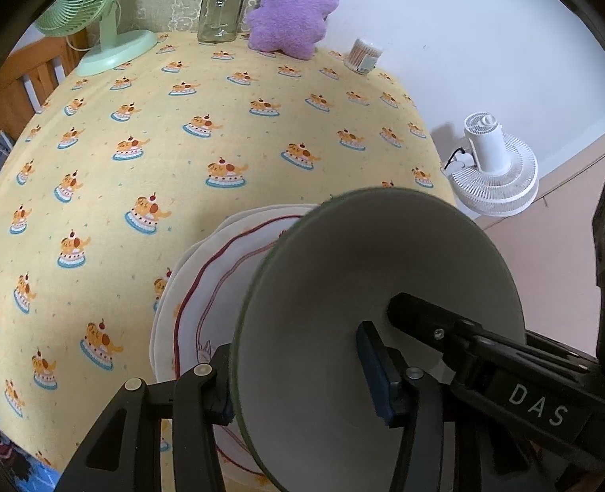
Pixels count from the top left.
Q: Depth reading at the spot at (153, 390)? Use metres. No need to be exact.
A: 0.06 meters
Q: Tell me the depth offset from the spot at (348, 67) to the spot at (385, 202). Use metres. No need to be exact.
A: -0.29 meters
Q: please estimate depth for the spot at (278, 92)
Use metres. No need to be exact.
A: 0.28 meters
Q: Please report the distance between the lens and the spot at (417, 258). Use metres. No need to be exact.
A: 0.11 meters
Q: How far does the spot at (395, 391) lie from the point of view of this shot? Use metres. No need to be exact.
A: 0.07 meters
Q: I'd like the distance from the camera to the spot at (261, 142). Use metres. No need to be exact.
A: 0.24 meters
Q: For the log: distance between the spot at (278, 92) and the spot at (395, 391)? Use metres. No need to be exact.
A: 0.34 meters
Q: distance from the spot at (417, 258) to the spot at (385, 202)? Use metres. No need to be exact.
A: 0.04 meters
